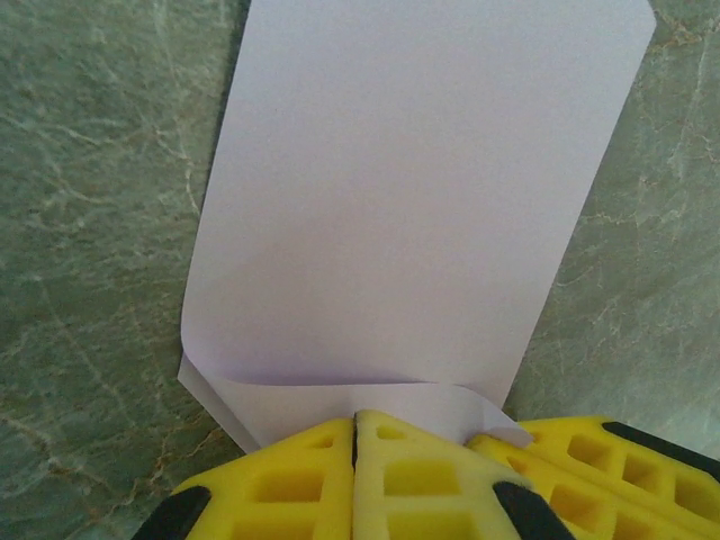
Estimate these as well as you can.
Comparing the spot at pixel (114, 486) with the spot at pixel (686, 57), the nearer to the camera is the spot at pixel (114, 486).
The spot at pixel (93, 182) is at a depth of 6.6 centimetres.
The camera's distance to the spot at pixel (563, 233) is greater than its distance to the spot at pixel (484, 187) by 2.1 centimetres.
